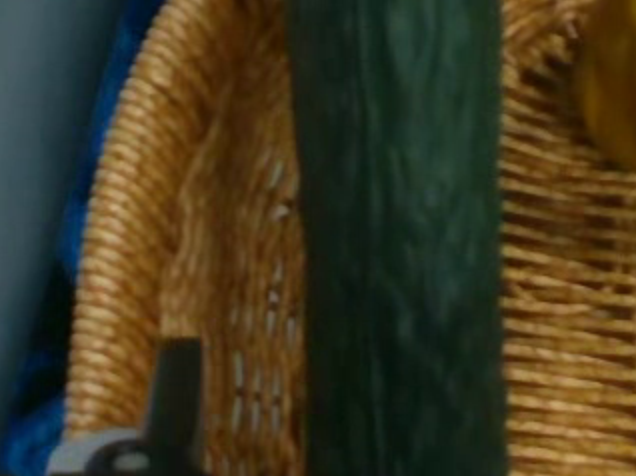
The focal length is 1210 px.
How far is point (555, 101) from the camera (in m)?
0.285
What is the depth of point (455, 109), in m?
0.208
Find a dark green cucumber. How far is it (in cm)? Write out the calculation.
Pixel: (395, 117)
Opposite edges: (296, 123), (498, 117)
Size in the image = √((498 − 296)² + (123 − 117)²) = 202 px
Actual size ≈ 3.6 cm
Distance = focal length × actual size / size in the image = 1210 × 3.6 / 202 = 21.6 cm
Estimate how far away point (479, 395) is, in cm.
20.7
